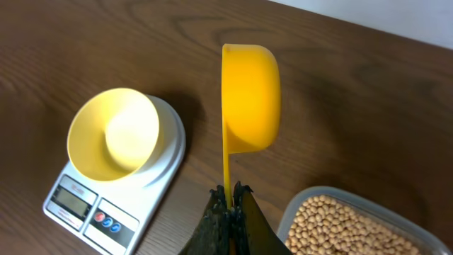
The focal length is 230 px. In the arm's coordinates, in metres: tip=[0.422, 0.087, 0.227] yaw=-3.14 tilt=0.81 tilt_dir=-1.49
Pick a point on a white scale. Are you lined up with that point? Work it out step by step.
White scale: pixel (104, 211)
Going straight down, the gripper lands at: (237, 216)
Error right in the image ≈ -0.181 m
Error up in the image ≈ 0.003 m
Image right, in the arm's axes = (cos(yaw), sin(yaw)) = (cos(-3.14), sin(-3.14)) = (-1.000, -0.002)
Image up, in the arm's axes = (-sin(yaw), cos(yaw)) = (0.002, -1.000)
Move = error right · image right + error up · image up = -0.181 · (-1.000, -0.002) + 0.003 · (0.002, -1.000) = (0.181, -0.003) m
New position = tip + move = (0.422, 0.087) + (0.181, -0.003) = (0.603, 0.084) m
Length of the move = √(0.181² + (-0.003)²) = 0.181 m
Lined up (within 0.02 m)? 0.181 ≥ 0.02, so no
